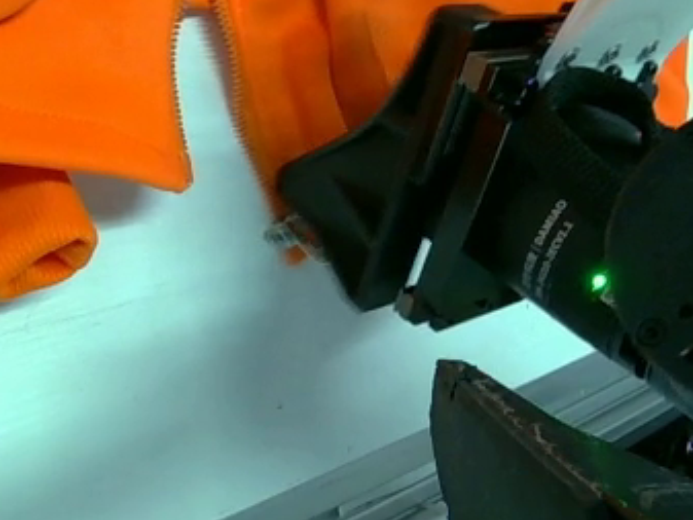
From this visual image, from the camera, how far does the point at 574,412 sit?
484 mm

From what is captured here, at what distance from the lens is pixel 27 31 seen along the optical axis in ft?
0.704

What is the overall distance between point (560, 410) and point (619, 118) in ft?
0.896

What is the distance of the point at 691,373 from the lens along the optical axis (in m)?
0.142

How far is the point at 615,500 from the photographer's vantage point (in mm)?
85

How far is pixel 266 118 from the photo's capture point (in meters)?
0.310

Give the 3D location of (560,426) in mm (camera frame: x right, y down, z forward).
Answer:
(28, 22, 110)

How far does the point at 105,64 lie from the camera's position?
0.234m

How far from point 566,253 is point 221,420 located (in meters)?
0.149

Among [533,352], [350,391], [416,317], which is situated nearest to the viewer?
[416,317]

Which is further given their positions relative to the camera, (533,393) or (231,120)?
(533,393)

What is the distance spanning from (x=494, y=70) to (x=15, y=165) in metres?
0.131

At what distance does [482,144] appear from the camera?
0.232 m

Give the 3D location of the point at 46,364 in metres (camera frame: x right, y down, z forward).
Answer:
(-0.100, 0.035, 0.258)

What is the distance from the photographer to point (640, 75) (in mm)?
250

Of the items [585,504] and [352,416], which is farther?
[352,416]

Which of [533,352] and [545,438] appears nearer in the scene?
[545,438]

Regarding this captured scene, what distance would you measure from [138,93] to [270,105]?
7.7 centimetres

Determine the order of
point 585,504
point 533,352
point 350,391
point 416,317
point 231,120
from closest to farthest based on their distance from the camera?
point 585,504, point 416,317, point 231,120, point 350,391, point 533,352

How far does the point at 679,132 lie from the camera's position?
0.489 ft

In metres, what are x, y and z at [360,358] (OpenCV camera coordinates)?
(0.006, 0.044, 0.359)

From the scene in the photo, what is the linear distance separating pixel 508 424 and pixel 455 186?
5.47 inches

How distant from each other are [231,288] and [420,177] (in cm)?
9.9
